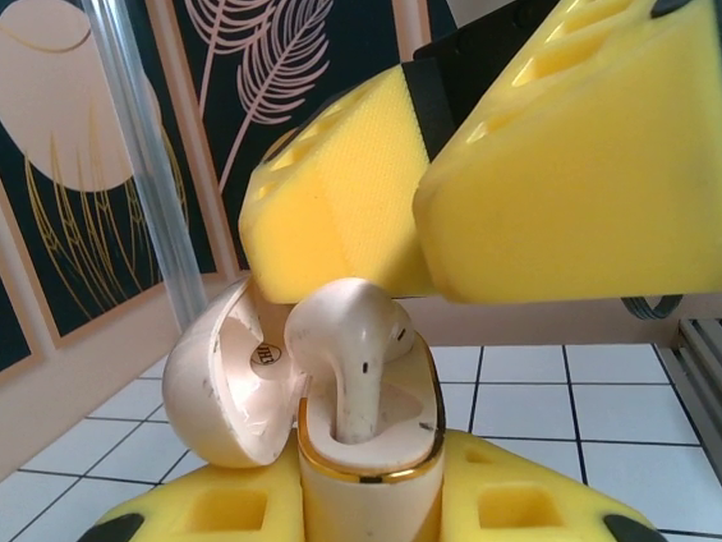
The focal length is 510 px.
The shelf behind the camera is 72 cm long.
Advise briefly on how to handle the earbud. Grip gently and lift straight up
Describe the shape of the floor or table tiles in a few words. Square, in a grid
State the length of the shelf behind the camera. 72 cm
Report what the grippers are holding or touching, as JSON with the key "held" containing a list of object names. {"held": ["earbud charging case", "earbud"]}
Which of the spot at (189, 391) and the spot at (268, 83) is the camera farther from? Return JSON. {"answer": "spot at (268, 83)"}
